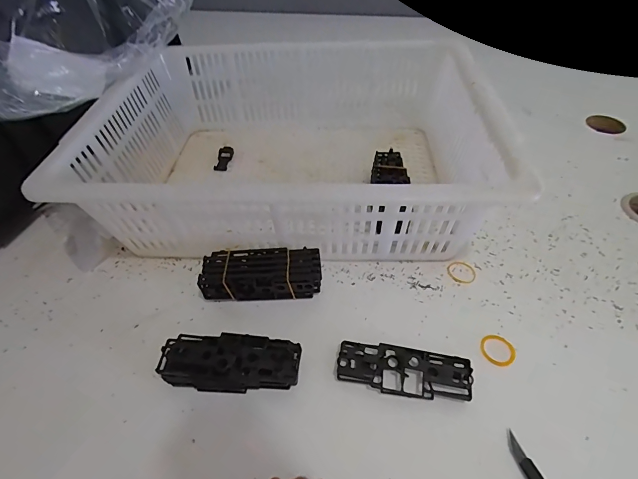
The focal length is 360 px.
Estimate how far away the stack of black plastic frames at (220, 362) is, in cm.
34.5
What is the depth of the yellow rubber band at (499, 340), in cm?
35.8
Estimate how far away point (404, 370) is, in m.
0.336
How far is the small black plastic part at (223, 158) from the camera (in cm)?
57.5
